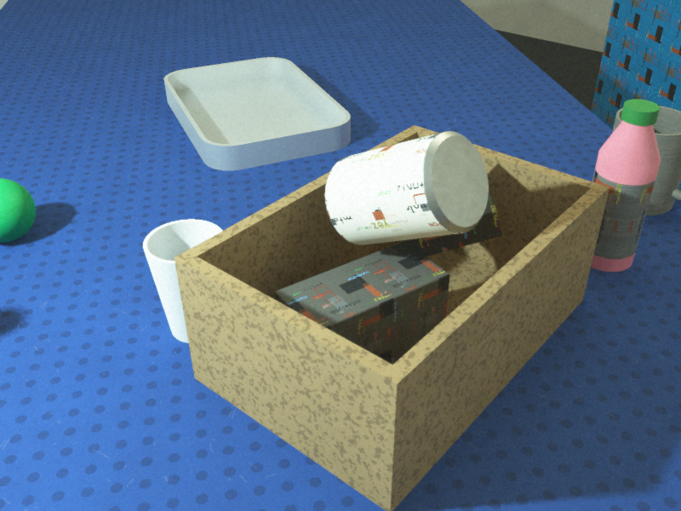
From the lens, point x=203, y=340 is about 21.2 inches away.
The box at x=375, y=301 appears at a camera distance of 21.3 inches.
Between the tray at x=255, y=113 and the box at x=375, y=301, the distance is 21.8 inches.
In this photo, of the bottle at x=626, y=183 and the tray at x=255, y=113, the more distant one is the tray.
